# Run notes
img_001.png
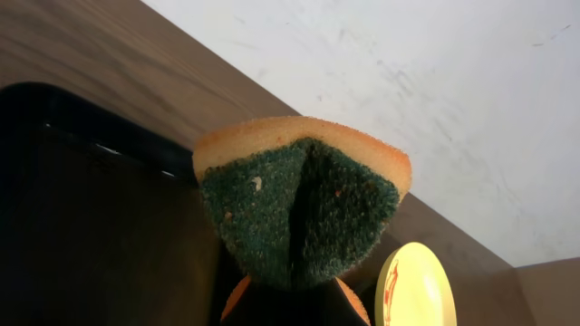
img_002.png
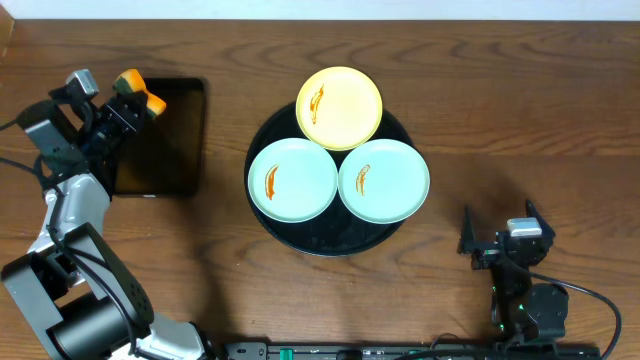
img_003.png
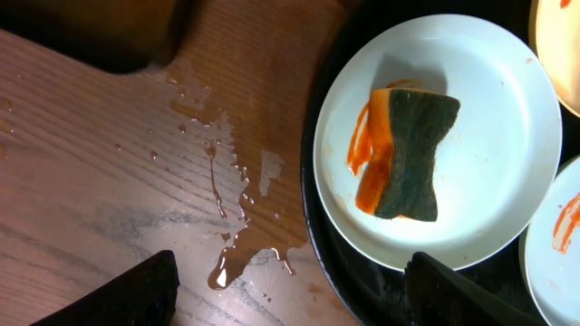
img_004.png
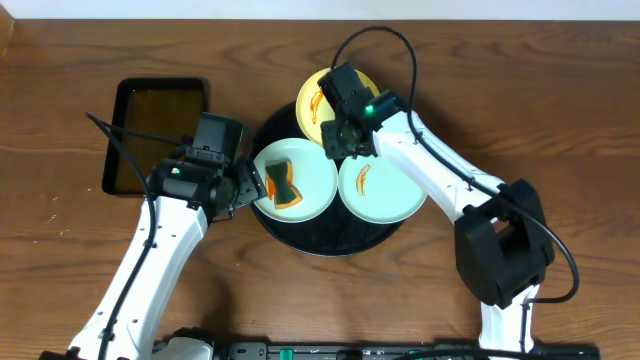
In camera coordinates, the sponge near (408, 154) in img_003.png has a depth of 19 centimeters.
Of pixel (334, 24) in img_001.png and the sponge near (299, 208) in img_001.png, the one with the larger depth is pixel (334, 24) in img_001.png.
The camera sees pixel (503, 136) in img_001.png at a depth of 49 centimeters.
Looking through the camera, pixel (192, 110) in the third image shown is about 21 centimeters away.
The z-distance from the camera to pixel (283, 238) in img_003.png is 23 centimeters.
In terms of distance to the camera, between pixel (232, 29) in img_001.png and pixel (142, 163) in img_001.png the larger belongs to pixel (232, 29) in img_001.png.
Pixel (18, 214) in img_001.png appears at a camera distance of 18 centimeters.
